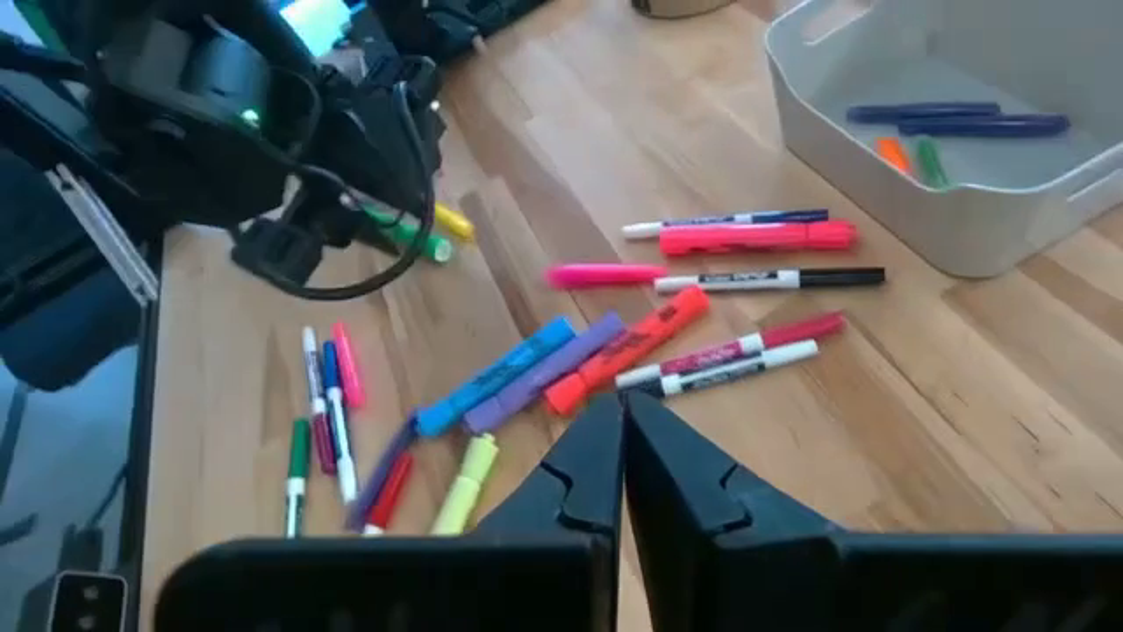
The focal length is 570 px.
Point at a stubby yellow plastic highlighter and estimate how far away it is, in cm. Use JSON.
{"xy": [481, 453], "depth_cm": 34.5}
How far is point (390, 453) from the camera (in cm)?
37.4
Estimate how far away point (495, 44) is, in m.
0.619
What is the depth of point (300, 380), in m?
0.447
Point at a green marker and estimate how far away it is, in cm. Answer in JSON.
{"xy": [302, 430], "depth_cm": 40.8}
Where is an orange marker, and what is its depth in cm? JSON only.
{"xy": [688, 306], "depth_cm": 35.2}
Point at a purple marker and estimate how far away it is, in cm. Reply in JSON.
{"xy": [564, 360], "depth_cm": 36.2}
